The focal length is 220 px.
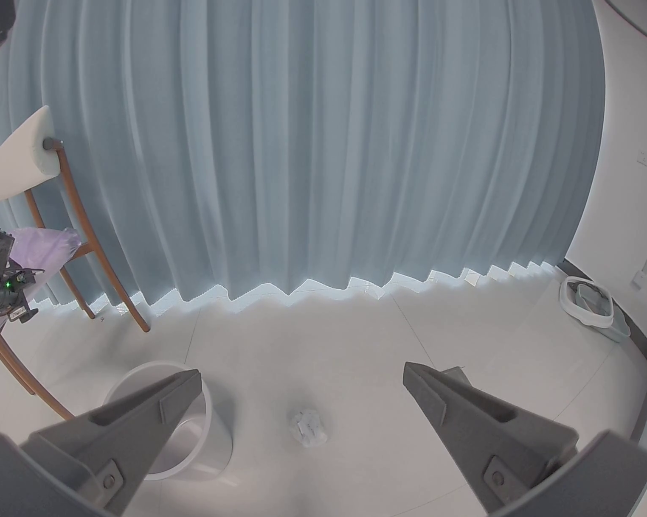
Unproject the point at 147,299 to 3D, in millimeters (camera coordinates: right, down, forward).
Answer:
(-702, 160, 712)

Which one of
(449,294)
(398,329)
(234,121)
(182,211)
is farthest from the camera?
(449,294)

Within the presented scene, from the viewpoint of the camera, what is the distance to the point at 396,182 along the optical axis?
27.42 inches

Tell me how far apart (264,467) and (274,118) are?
879mm

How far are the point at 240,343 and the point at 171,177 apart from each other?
0.57 m

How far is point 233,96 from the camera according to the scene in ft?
1.63

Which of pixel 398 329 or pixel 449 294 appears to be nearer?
pixel 398 329

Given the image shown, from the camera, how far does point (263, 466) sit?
0.37m

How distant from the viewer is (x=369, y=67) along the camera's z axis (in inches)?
19.46

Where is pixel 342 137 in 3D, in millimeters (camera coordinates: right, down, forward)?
(59, -356, 604)

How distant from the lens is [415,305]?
2.785 ft

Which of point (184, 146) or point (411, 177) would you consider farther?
point (411, 177)

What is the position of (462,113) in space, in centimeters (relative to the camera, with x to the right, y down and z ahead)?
(47.3, -48.4, 59.5)

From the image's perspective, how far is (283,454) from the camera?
0.39 metres

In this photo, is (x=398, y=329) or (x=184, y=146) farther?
(x=398, y=329)

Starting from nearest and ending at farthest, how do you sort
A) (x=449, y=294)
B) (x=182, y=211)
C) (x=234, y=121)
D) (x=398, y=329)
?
(x=234, y=121) → (x=182, y=211) → (x=398, y=329) → (x=449, y=294)

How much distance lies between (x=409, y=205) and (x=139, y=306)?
118.2cm

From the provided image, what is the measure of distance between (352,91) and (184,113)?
49.3 cm

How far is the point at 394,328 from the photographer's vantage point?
0.75m

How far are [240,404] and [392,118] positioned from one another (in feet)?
3.08

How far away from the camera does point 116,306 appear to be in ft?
2.39

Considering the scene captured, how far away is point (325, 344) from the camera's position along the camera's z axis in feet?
2.25

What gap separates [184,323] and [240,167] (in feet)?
1.96
